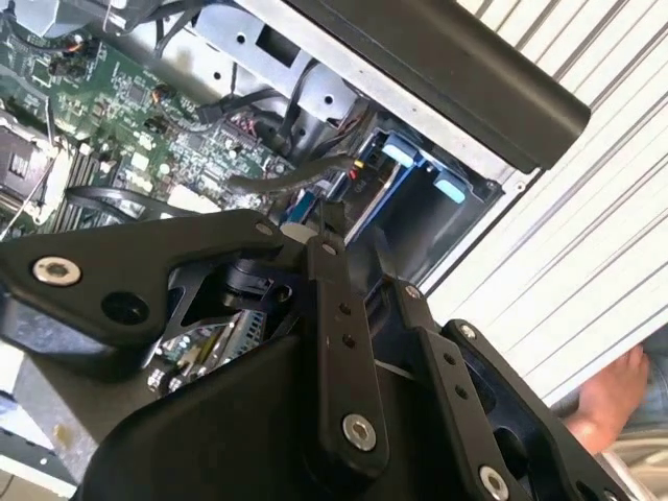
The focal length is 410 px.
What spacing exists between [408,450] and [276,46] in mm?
232

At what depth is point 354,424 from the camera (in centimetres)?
6.5

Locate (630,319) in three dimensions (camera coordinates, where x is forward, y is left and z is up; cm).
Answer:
(40.4, -29.5, -7.0)

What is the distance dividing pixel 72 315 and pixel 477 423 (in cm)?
7.0

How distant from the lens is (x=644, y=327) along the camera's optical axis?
0.406m

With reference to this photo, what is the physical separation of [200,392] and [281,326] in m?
0.040

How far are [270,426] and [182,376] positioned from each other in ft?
1.378

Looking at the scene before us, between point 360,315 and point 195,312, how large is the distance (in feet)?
0.130

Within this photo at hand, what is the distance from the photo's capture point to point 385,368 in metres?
0.090

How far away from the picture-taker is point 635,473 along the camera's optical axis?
0.590m

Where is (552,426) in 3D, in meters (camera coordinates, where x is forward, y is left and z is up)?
(0.089, -0.048, -0.039)

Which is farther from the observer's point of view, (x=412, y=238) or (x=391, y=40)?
(x=412, y=238)

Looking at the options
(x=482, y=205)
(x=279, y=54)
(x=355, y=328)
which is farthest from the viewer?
(x=279, y=54)

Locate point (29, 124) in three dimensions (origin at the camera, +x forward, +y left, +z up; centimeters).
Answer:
(34.9, 25.8, 10.7)

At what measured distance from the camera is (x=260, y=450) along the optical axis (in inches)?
2.41

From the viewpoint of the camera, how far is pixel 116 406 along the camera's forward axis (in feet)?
0.209

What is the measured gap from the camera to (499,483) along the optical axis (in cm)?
6.5

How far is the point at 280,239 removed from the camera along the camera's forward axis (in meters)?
0.109

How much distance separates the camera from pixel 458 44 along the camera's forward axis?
0.552 feet

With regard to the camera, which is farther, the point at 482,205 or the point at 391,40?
the point at 482,205

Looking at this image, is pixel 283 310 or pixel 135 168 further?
pixel 135 168

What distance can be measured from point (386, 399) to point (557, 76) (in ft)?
1.087

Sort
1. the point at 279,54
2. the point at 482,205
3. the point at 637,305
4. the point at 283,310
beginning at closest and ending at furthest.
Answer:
the point at 283,310 → the point at 482,205 → the point at 279,54 → the point at 637,305
